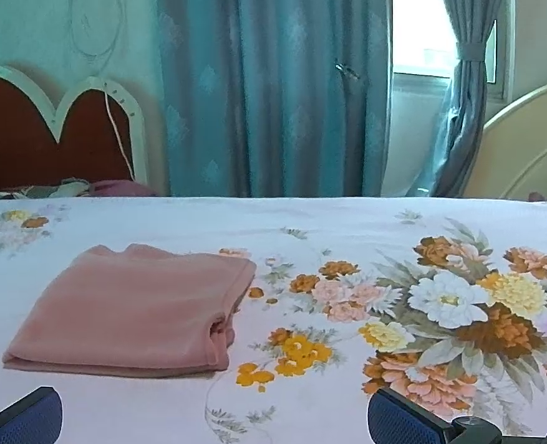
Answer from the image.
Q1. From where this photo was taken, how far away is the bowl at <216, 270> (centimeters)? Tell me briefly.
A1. I can't see the bowl here.

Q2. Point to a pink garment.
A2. <136, 314>

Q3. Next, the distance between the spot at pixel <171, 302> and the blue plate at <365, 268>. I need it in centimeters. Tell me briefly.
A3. I can't find the blue plate in this picture.

